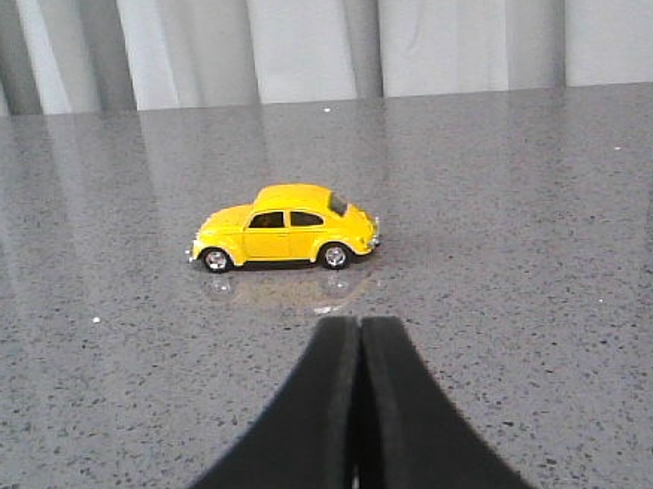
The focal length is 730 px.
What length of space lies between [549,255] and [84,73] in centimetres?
56.9

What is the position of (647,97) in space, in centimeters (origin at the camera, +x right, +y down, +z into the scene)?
(29.9, -13.7, 66.8)

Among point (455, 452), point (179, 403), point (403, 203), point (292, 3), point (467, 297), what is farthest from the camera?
point (292, 3)

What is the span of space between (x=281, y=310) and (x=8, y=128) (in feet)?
1.602

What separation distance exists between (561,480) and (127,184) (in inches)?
16.06

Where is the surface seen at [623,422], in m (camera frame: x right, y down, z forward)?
(0.114, 0.068, 0.284)

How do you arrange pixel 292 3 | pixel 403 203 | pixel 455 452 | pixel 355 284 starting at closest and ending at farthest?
pixel 455 452 < pixel 355 284 < pixel 403 203 < pixel 292 3

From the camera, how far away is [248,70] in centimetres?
76.5

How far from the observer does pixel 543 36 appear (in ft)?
2.389

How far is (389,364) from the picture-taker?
0.318 ft

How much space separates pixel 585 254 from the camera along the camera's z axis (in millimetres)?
407

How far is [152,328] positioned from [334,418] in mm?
308

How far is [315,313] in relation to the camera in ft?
1.240

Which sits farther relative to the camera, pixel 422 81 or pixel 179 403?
pixel 422 81

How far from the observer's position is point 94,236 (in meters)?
0.488

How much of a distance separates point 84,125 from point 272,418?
70.2cm

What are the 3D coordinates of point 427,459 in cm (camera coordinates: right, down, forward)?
(1.0, 2.2, 7.6)

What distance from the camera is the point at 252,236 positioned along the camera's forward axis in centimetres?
41.6

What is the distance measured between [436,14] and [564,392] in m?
0.499

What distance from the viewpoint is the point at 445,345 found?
0.341m

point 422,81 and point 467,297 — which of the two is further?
point 422,81

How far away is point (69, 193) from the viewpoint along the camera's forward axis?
55.9 cm

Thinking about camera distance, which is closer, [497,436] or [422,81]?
[497,436]
